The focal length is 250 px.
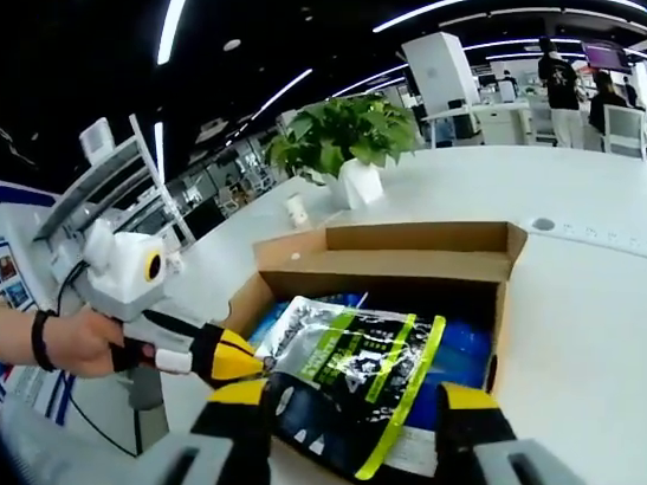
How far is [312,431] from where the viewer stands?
129 millimetres

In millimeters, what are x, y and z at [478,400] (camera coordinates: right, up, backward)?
(55, -57, -64)

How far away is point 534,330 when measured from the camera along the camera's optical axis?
16.6 cm

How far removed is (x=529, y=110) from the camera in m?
1.763

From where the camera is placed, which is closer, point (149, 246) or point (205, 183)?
point (149, 246)

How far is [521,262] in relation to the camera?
247 millimetres

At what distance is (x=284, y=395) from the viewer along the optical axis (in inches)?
6.28

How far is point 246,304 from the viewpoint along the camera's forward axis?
1.012 ft

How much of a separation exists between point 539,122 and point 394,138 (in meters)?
2.687

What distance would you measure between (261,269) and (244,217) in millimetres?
1041

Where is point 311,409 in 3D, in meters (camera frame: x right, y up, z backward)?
(-0.011, -0.112, -0.141)

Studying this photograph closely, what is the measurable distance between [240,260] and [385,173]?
0.571m

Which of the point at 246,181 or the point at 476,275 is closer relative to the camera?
the point at 476,275

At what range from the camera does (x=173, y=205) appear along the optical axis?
1819 millimetres

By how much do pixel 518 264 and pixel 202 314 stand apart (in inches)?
23.97

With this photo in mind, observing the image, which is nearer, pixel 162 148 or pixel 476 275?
pixel 476 275

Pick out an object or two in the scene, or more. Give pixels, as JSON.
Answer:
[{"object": "white table", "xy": [602, 321]}]

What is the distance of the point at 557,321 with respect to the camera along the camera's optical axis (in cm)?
15.6
